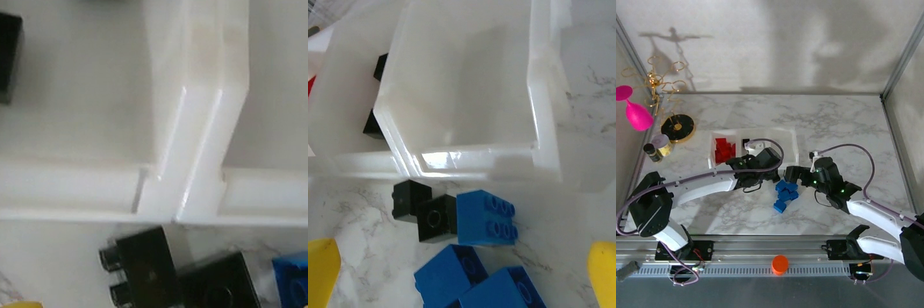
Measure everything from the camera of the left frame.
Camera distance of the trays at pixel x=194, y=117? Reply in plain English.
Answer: Seen from the camera, the trays at pixel x=194, y=117 lie at a depth of 14.5 cm.
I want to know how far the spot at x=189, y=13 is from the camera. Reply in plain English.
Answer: The spot at x=189, y=13 appears at a camera distance of 14.1 cm.
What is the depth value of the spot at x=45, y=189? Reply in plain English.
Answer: The image puts the spot at x=45, y=189 at a depth of 16.0 cm.
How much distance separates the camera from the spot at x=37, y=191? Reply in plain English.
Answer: The distance between the lens and the spot at x=37, y=191 is 16.0 cm.
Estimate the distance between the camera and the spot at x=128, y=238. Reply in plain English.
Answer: The range from the camera to the spot at x=128, y=238 is 17.2 cm.
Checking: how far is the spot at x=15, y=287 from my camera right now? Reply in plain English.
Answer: The depth of the spot at x=15, y=287 is 19.0 cm.
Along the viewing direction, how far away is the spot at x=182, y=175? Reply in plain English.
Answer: The camera is separated from the spot at x=182, y=175 by 16.1 cm.
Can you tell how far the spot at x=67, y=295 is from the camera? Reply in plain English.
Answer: In camera coordinates, the spot at x=67, y=295 has a depth of 19.3 cm.
